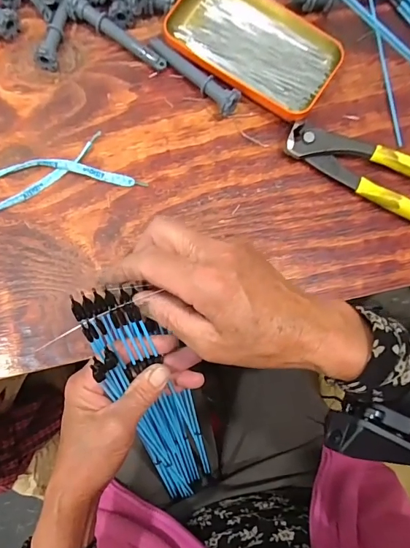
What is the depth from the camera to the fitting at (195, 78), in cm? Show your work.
Edge pixels: (156, 37), (234, 109)
True span parallel to the image plane ≈ 9.0 cm
Span in pixels = sqrt((234 - 156)^2 + (109 - 37)^2) = 106 px
Focal length ≈ 410 px
Depth = focal length * true span / span in pixels = 410 * 9.0 / 106 = 34.8 cm
